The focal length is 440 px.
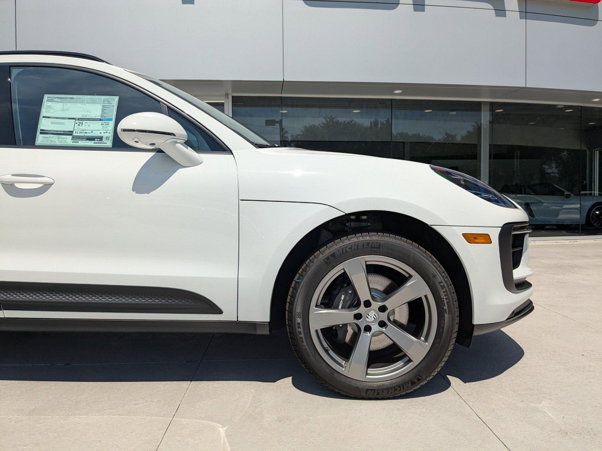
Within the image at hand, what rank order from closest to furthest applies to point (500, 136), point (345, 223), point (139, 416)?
point (139, 416) < point (345, 223) < point (500, 136)

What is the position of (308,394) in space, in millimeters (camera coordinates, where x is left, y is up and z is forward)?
(-40, -870, 2256)

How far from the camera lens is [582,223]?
9859 mm

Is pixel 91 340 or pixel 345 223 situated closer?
pixel 345 223

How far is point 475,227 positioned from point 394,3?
6683 millimetres

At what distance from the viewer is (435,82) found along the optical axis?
7789 millimetres

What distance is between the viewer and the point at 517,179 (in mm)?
9516

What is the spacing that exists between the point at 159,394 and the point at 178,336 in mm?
954

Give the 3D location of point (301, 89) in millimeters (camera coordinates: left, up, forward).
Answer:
(-11, 2538, 8203)

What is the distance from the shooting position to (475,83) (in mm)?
7867

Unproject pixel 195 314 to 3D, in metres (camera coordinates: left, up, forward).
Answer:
(0.51, -0.43, 2.14)

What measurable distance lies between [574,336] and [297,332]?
7.34 ft

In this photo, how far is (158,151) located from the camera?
7.06 ft

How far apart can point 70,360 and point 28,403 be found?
55cm

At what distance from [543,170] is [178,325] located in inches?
380

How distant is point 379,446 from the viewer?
1791 mm

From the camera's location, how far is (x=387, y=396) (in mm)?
2164

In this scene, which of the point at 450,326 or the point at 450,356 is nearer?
the point at 450,326

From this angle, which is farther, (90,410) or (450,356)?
(450,356)

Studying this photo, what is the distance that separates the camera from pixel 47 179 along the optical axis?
2100 mm

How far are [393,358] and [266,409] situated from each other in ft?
2.24

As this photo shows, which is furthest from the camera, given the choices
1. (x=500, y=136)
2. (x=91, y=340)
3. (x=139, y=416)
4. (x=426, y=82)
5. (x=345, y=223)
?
(x=500, y=136)

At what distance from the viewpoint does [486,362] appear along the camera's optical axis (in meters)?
2.67
